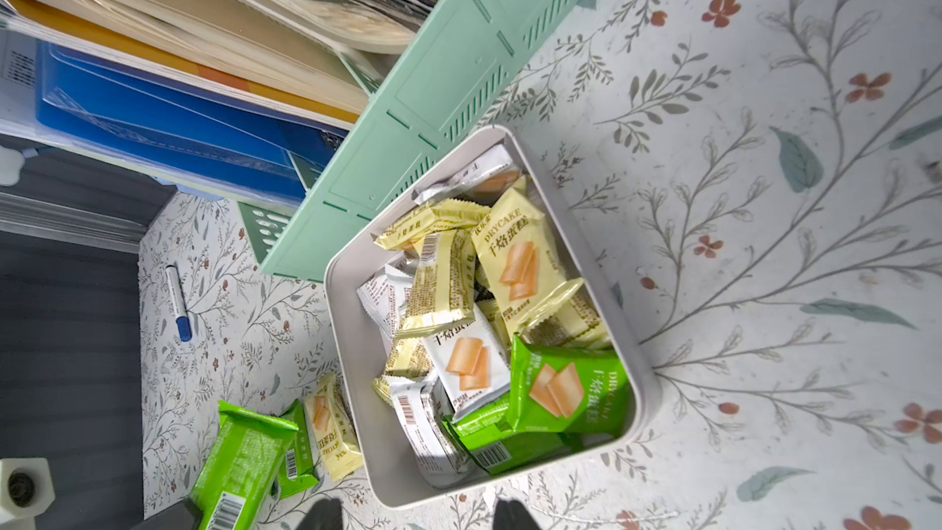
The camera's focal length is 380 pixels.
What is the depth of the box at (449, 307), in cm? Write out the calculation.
Physical span ≈ 19.6 cm
Endpoints: (395, 200), (533, 470)
Apparent span = √((533 - 395)² + (470 - 200)²) = 303 px
Distance from the camera = focal length × physical span / apparent span = 380 × 19.6 / 303 = 24.6 cm
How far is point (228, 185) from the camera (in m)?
0.290
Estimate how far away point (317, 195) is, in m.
0.292
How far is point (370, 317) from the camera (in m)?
0.347
